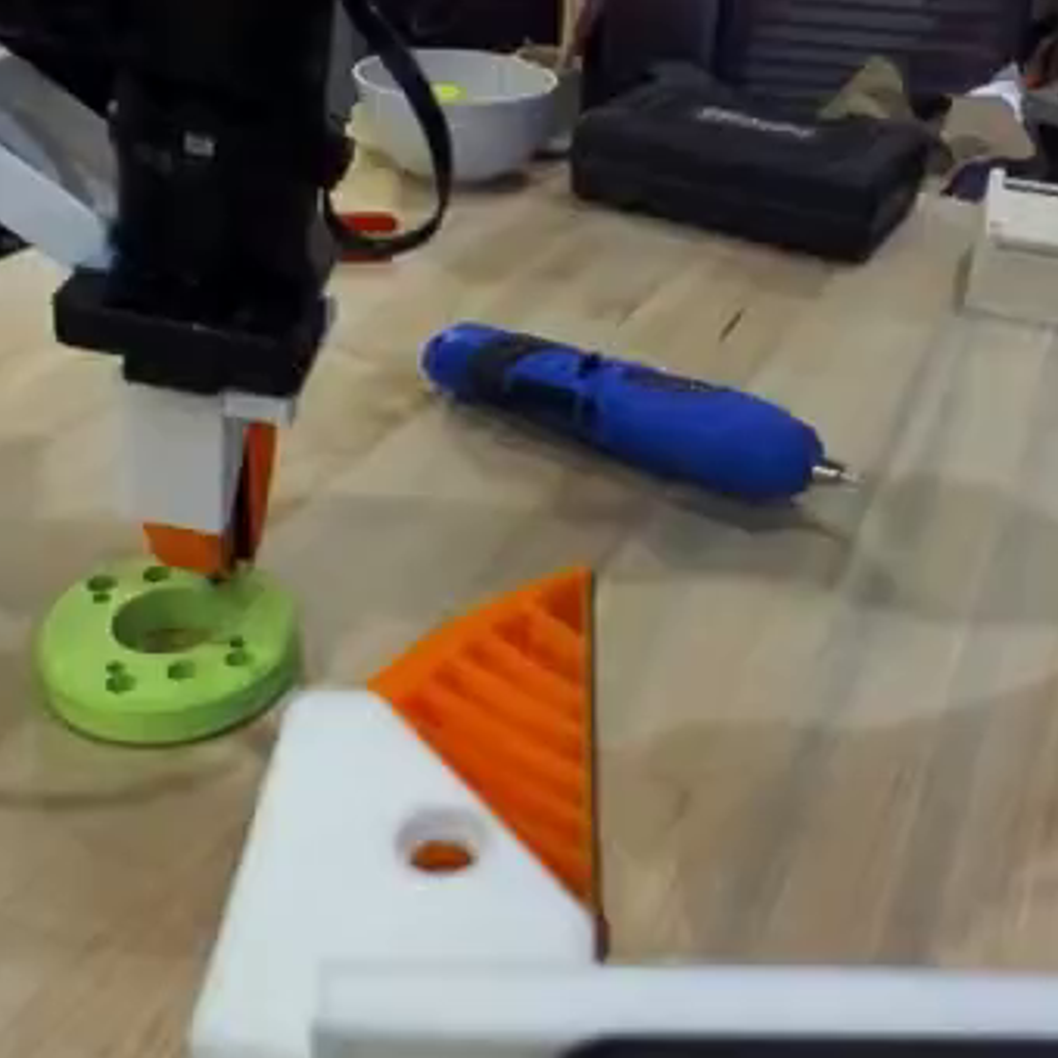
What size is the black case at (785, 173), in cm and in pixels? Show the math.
Physical span ~ 24.7 cm
Opposite edges: (578, 131), (913, 200)
Span in the image = sqrt((913 - 578)**2 + (200 - 131)**2) = 342 px
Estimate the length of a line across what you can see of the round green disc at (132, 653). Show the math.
Physical span ~ 8.5 cm
Opposite edges: (38, 653), (297, 653)
Span in the image = 297 - 38 = 259 px
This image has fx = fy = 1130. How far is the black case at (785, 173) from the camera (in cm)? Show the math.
Distance = focal length * physical span / span in the image = 1130 * 24.7 / 342 = 81.6 cm
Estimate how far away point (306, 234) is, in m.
0.323
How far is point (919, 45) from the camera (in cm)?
172.0
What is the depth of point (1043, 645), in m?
0.457
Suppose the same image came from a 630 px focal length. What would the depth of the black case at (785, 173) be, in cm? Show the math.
Distance = focal length * physical span / span in the image = 630 * 24.7 / 342 = 45.5 cm
